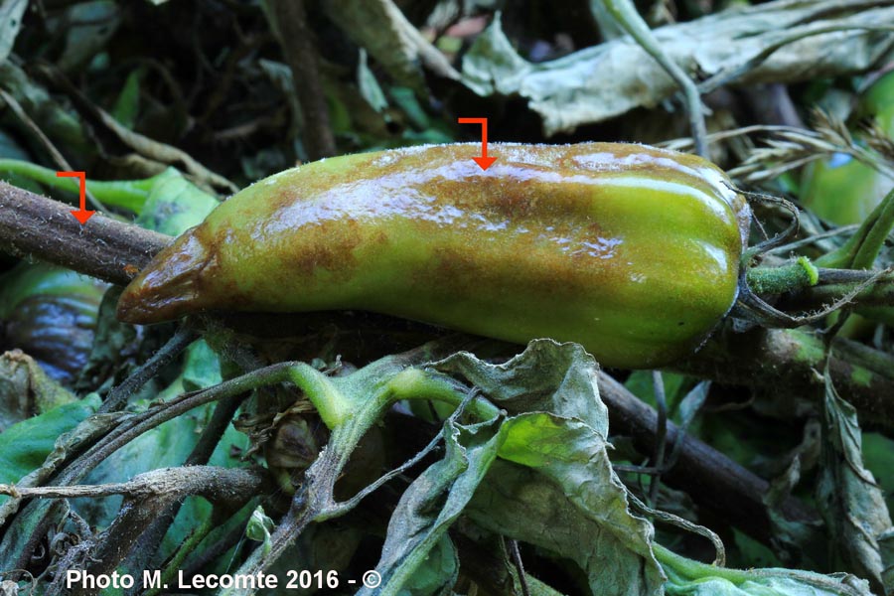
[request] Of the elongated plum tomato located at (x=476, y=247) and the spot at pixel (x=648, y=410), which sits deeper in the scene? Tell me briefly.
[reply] The spot at pixel (x=648, y=410).
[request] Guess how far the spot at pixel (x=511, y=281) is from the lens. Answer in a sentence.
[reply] I'd estimate 26.3 centimeters.
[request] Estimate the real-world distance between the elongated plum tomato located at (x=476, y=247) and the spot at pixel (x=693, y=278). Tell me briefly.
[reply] approx 4.3 centimeters
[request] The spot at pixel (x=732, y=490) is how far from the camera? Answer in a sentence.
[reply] It's about 32.3 centimeters away.
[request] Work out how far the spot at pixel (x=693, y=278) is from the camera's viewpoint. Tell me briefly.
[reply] Somewhere near 26.2 centimeters.
